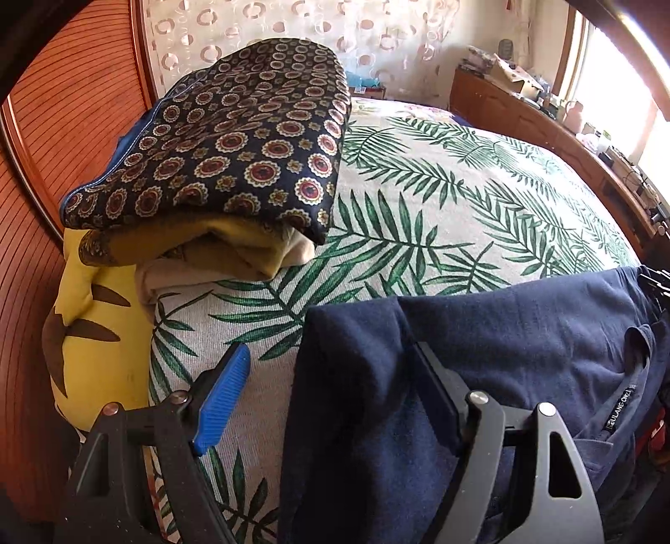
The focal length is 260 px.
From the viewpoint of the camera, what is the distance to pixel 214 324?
5.05 inches

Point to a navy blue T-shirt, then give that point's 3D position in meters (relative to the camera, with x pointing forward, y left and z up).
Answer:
(524, 347), at (0.107, -0.105, -0.036)

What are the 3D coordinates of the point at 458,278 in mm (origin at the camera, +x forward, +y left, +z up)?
(150, -82, 2)

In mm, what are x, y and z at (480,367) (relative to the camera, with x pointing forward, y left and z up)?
(105, -73, -41)

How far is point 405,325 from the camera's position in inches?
4.51

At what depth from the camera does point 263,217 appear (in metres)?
0.11

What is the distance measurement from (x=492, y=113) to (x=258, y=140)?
1952 mm

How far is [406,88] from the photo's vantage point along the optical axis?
1.51 metres

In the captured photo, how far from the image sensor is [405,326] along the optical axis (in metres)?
0.11

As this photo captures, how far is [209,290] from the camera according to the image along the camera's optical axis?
5.49 inches

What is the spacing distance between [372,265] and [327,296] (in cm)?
3.4

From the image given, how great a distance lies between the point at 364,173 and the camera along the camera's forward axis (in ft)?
0.68

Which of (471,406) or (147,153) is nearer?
(471,406)

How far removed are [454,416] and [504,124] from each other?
74.98 inches

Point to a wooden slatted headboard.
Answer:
[63, 138]

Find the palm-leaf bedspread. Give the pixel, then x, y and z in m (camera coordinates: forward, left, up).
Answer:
[440, 201], at (0.193, -0.092, 0.066)

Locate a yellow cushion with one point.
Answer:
(96, 335)

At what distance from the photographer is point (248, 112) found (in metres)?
0.13

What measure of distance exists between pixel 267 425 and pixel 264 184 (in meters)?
0.11

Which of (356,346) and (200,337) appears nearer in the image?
(356,346)

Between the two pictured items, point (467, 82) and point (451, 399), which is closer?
point (451, 399)
